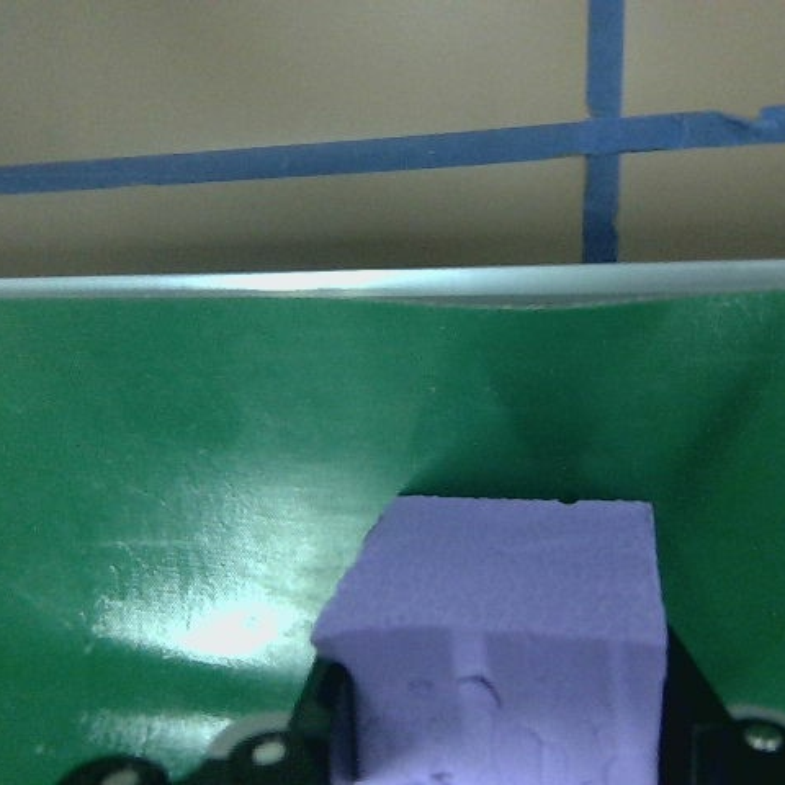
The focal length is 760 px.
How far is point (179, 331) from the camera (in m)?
0.183
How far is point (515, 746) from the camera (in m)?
0.133
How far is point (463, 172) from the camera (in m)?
0.228
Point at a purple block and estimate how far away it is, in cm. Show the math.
Position in the image: (509, 622)
Opposite edges: (313, 640), (668, 640)
Span in the image = 668 - 313 = 355 px
True span ≈ 6.2 cm
Distance from the camera = focal length × true span / span in the image = 760 × 6.2 / 355 = 13.3 cm
